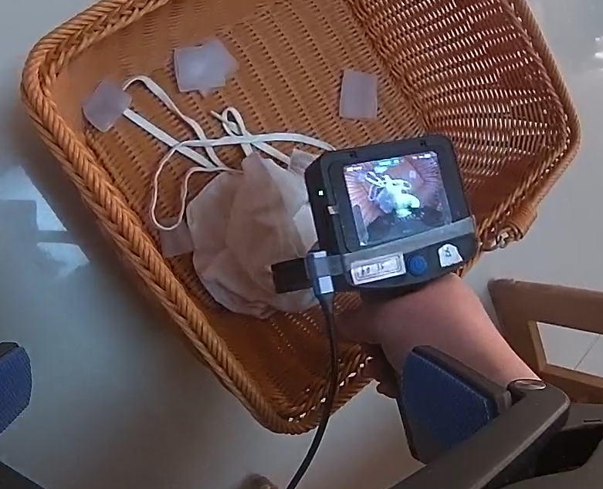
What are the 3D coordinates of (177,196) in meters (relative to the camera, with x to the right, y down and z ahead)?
(-0.111, -0.043, 0.510)

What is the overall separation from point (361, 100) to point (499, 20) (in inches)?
6.85

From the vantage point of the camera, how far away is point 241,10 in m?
0.508

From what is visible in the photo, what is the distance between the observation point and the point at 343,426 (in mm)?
637

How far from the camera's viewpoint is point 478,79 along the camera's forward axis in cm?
54.3

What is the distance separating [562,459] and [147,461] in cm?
50.5

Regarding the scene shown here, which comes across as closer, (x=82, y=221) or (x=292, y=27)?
(x=82, y=221)

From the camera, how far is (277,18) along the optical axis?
1.798 ft

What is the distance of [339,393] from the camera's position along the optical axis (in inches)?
15.73

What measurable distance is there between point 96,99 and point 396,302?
294 mm

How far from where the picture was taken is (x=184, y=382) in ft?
1.761

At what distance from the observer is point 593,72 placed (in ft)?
2.751

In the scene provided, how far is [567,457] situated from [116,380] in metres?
0.475

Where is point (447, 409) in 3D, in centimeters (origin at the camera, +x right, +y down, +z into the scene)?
(3.2, 3.5, 11.8)

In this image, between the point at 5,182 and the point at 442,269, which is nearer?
the point at 442,269

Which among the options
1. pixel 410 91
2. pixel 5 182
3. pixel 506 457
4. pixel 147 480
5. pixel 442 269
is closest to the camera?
pixel 506 457

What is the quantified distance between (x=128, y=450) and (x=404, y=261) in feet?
1.170

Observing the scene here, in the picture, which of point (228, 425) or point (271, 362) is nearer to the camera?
point (271, 362)

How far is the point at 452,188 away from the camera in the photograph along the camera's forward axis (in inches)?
12.29

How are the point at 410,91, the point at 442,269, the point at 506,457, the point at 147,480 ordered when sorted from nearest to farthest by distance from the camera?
1. the point at 506,457
2. the point at 442,269
3. the point at 147,480
4. the point at 410,91

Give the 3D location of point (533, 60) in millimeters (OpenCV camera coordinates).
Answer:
(216, -162, 480)

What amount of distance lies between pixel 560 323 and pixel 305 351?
1.126 ft

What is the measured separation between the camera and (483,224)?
478mm
